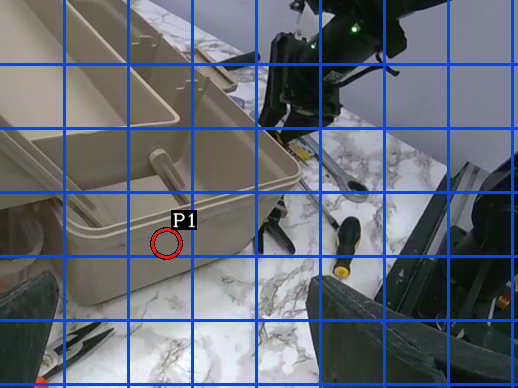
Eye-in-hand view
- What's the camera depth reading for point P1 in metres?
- Around 0.33 m.
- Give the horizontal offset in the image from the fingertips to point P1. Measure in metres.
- Looks like 0.02 m left.
